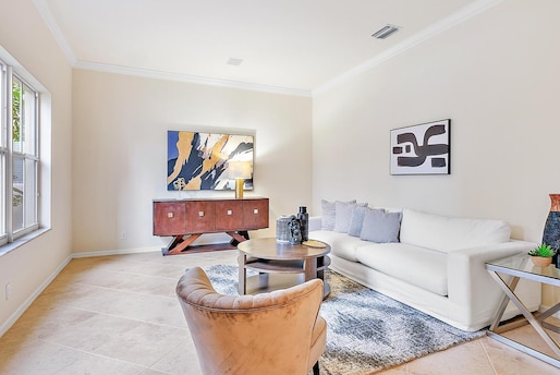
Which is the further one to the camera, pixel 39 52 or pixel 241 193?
pixel 241 193

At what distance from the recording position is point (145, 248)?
16.7ft

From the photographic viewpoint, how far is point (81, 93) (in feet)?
15.4

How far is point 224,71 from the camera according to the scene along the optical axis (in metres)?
5.02

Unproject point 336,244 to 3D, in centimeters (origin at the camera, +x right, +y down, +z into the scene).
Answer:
(67, 68, 389)

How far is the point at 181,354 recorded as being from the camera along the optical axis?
7.08 feet

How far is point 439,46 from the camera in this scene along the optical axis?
3586 mm

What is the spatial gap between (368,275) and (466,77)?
2250 mm

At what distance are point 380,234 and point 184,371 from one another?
2.52 metres

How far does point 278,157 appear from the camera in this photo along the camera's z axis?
5927 mm

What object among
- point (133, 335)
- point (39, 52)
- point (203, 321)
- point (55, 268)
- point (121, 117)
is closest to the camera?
point (203, 321)

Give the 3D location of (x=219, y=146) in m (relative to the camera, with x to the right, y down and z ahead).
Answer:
(-0.99, -0.67, 5.40)

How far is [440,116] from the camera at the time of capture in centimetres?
359

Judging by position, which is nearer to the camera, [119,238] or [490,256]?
[490,256]

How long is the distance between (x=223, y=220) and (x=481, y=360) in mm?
3719

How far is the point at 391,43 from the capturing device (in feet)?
13.2

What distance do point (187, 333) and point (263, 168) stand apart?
3.66m

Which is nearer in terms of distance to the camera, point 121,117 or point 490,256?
point 490,256

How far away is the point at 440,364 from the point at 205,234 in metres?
4.04

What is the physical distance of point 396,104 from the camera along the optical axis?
4.20 m

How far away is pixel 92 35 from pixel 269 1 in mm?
2226

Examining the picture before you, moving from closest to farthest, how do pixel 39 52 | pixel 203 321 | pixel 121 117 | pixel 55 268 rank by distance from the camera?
pixel 203 321, pixel 39 52, pixel 55 268, pixel 121 117

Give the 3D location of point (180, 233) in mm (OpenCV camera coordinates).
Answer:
(-1442, 670, 4763)
